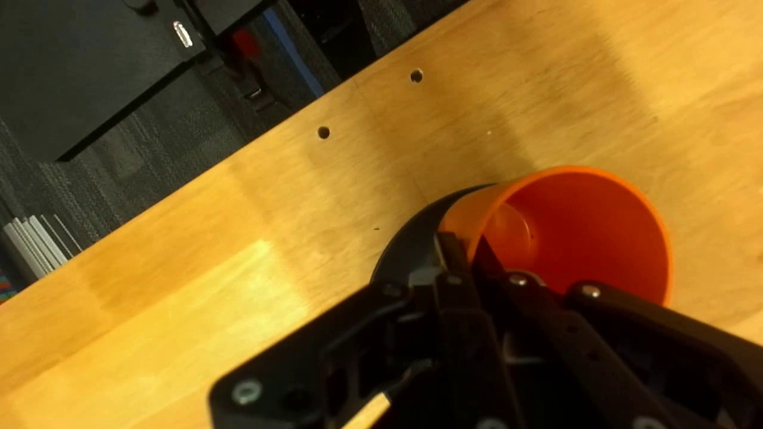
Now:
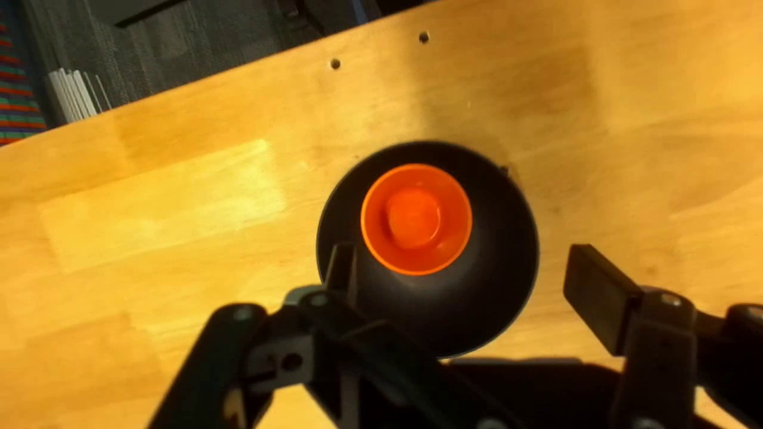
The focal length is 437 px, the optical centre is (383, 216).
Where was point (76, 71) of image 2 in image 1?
[32, 217]
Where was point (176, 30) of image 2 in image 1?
[128, 146]
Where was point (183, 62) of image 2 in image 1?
[143, 176]
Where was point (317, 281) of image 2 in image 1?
hidden
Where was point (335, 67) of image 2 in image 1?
[324, 136]
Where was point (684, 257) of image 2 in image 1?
out of view
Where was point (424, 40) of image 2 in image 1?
[418, 79]
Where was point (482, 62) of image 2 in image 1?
[490, 83]
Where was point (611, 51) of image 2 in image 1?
[631, 31]
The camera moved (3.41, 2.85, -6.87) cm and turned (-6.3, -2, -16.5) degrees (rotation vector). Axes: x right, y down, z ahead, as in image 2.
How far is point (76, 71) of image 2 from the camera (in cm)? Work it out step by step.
In image 1: (32, 217)
Lens distortion: small
Without the rotation = (32, 217) rotated by (6.3, 2, 16.5) degrees = (71, 73)
Disparity in x = 71 − 76 = -5 px, too small to triangulate
Depth ≈ 126.2 cm
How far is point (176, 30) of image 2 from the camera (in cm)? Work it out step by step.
In image 1: (128, 146)
Lens distortion: small
Without the rotation = (128, 146) rotated by (6.3, 2, 16.5) degrees = (177, 29)
Disparity in x = 177 − 176 = 1 px, too small to triangulate
Depth ≈ 119.9 cm
